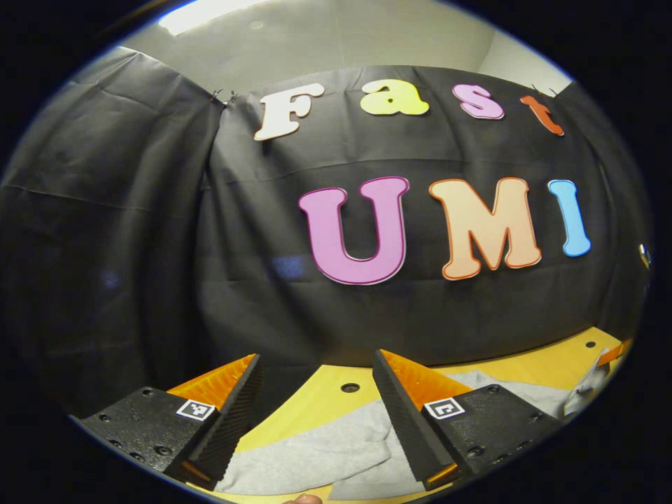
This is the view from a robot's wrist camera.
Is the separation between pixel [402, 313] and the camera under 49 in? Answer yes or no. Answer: yes
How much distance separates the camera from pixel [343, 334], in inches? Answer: 25.5 in.
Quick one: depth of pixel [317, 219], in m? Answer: It's 0.647 m away.
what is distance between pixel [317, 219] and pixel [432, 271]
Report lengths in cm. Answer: Close to 37.1 cm.
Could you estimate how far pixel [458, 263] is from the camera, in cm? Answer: Depth: 56.1 cm.
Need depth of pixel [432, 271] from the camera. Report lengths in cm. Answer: Roughly 58.2 cm from the viewpoint.
